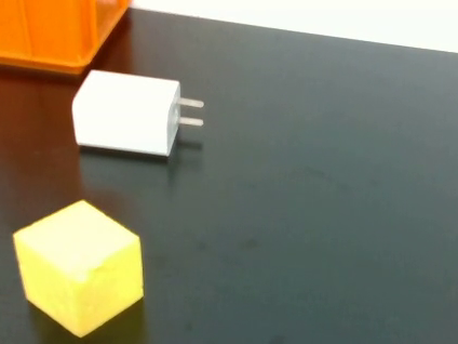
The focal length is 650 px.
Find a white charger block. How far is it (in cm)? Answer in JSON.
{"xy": [128, 113], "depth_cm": 36.4}
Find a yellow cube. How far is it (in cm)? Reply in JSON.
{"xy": [80, 261], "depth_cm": 25.8}
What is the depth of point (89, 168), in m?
0.365
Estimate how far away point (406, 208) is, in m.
0.372
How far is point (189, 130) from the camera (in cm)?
40.7
